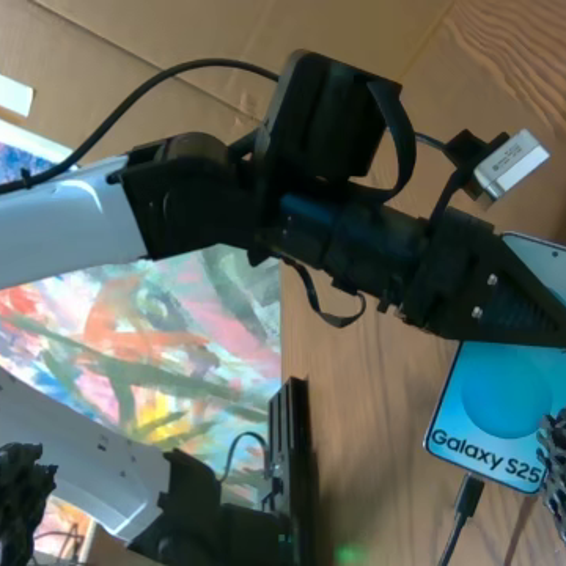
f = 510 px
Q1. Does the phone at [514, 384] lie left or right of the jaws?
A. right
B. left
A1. A

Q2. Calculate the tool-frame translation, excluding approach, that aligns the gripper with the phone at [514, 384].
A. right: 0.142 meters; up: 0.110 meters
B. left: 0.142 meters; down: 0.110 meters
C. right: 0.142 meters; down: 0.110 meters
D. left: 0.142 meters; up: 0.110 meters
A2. C

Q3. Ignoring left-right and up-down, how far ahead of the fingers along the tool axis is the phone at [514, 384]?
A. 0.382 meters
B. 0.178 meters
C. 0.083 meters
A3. B

